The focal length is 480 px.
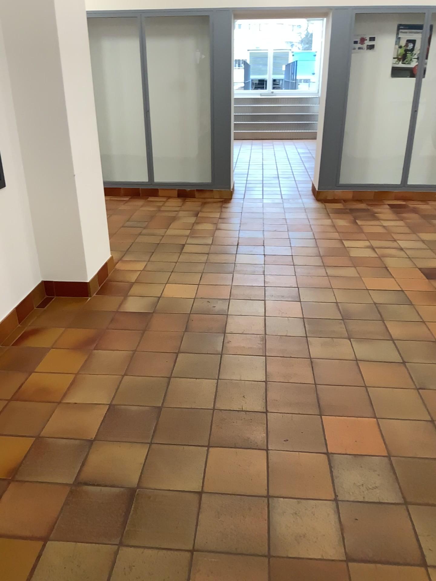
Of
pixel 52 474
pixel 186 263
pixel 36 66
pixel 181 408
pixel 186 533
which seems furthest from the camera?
pixel 186 263

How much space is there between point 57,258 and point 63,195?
458 mm

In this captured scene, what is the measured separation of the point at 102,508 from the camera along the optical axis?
178 centimetres

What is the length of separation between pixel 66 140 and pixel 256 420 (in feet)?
6.95

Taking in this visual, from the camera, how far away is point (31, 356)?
2732 mm

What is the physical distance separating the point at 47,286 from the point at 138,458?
1.83 meters

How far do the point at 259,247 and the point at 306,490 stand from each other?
2.88 metres

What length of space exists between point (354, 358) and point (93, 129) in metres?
2.42

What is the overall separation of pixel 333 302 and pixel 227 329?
86 cm

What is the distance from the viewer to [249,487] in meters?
1.87

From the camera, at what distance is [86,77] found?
3.33m

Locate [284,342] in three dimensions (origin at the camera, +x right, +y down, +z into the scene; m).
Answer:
(0.40, 0.35, 2.89)

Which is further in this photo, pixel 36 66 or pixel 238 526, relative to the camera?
pixel 36 66

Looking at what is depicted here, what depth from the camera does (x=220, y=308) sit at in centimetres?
332

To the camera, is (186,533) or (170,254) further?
(170,254)

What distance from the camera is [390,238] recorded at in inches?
187

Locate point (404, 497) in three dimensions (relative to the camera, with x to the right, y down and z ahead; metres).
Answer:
(0.71, 0.80, 1.82)

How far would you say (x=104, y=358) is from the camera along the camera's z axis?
2730mm

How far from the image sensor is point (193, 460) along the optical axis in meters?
2.01

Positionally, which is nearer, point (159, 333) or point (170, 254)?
point (159, 333)

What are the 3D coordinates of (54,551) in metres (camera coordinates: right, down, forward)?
(-0.55, 0.90, 1.62)

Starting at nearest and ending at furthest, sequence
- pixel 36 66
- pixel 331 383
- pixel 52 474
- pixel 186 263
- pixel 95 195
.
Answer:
pixel 52 474
pixel 331 383
pixel 36 66
pixel 95 195
pixel 186 263

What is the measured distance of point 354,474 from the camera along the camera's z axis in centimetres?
193
